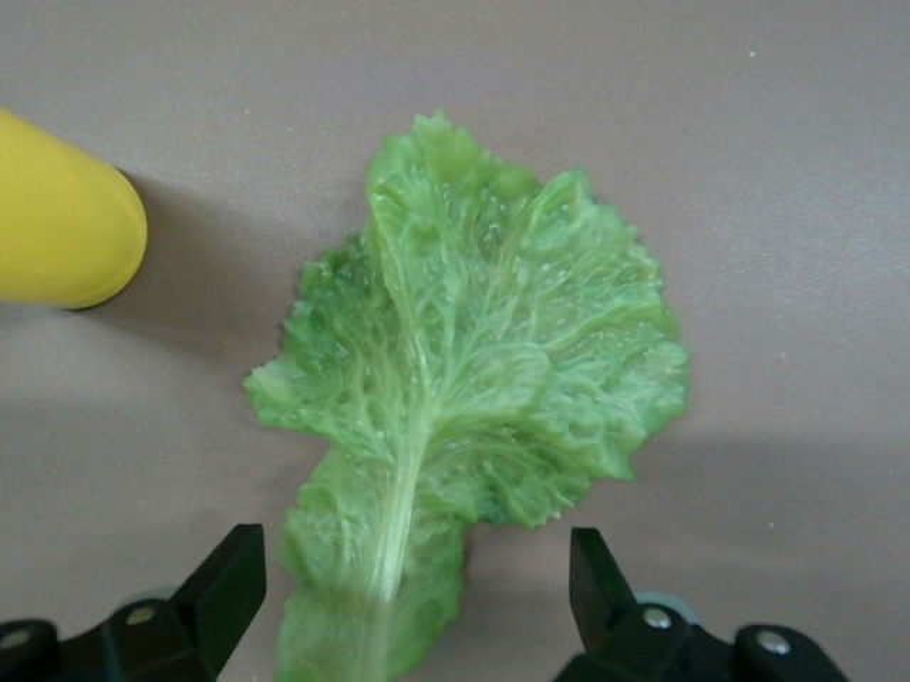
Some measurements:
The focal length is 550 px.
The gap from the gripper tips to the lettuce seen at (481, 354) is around 6 cm.
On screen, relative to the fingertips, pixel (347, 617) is lower.
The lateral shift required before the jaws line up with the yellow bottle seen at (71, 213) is 9 cm left.
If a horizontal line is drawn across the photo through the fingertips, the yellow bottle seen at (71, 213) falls above it.
